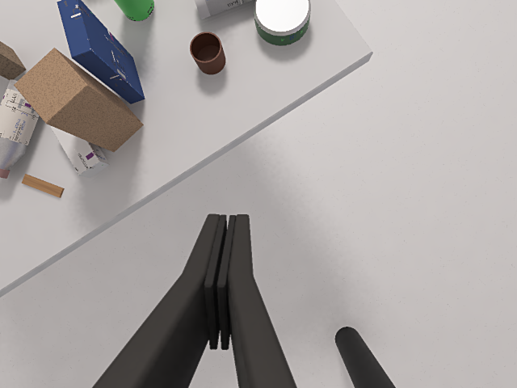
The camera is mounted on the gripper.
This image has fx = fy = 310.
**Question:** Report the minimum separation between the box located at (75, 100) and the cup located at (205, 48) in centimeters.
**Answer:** 12 cm

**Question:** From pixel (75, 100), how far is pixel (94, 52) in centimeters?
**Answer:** 6 cm

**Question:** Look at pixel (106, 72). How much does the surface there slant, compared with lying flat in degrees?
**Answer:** 90°

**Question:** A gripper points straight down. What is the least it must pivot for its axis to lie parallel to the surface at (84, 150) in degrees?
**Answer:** 90°

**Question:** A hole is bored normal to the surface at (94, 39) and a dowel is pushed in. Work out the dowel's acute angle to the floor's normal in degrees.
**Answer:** 90°

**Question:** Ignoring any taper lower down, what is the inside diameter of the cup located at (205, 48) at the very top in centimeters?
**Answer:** 4 cm

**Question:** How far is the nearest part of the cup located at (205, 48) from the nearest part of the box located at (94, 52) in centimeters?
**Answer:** 10 cm

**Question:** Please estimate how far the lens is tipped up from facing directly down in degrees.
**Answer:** 7°

